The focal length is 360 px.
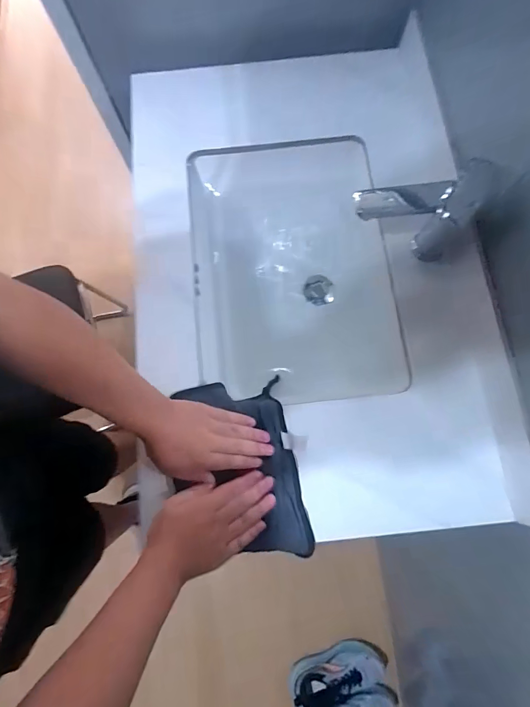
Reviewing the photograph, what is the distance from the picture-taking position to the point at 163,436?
441 mm

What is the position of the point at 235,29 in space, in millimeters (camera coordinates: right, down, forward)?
(-59, -647, 717)

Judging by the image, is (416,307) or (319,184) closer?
(416,307)

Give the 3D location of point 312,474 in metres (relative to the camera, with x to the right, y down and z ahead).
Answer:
(0.064, 0.165, 0.490)

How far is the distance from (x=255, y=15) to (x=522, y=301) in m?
0.719

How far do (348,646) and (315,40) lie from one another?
1568 millimetres

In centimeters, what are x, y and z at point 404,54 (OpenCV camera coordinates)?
(24.1, -51.8, 62.2)

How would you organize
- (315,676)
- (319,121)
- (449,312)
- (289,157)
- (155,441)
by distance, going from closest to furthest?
1. (155,441)
2. (449,312)
3. (289,157)
4. (319,121)
5. (315,676)

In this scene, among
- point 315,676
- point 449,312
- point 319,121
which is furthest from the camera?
point 315,676

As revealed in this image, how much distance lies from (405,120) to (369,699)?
1477 millimetres

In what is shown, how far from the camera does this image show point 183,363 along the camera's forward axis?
0.543m

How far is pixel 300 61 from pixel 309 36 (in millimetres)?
150

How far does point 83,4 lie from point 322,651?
65.65 inches

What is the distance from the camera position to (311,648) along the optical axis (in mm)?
1110

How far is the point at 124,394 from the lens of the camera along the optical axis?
0.412 metres

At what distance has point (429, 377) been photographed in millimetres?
545

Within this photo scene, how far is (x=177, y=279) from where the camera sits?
54.7 cm

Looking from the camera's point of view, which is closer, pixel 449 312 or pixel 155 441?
pixel 155 441

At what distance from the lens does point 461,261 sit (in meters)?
0.513

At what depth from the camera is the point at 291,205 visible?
66.9 centimetres

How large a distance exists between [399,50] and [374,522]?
0.763m

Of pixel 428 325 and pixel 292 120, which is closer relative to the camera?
pixel 428 325

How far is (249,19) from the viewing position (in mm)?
701
